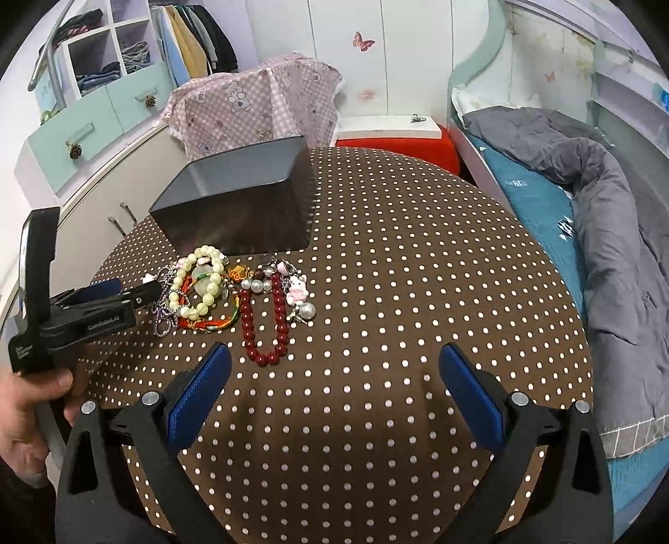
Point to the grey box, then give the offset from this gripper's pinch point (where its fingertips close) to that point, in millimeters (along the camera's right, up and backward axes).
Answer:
(234, 205), offset (-77, 88, -55)

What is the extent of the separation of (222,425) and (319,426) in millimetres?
63

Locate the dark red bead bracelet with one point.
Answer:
(264, 327)

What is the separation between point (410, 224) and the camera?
0.222 meters

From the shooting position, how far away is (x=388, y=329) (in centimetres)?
16.1

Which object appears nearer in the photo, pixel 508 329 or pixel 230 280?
pixel 508 329

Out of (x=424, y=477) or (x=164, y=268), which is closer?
(x=424, y=477)

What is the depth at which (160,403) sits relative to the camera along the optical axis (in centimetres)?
6.0

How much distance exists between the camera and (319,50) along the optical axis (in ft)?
3.492

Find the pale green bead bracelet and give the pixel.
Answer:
[201,285]

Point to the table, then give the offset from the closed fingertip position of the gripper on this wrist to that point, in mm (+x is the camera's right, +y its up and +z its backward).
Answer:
[397, 293], offset (44, 22, -49)

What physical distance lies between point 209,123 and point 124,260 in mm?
823

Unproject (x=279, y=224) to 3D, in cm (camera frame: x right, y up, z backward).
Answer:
(-4.3, 3.8, -19.9)

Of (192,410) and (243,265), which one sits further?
(243,265)

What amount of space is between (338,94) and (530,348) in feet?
5.268

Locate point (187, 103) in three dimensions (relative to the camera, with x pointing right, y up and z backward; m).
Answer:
(-0.574, 0.666, -0.739)

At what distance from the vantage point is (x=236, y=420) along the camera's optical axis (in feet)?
0.436

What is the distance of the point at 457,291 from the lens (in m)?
0.171

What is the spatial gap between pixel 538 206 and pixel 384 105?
3.624ft

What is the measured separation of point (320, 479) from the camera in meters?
0.106

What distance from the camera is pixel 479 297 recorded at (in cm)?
16.5
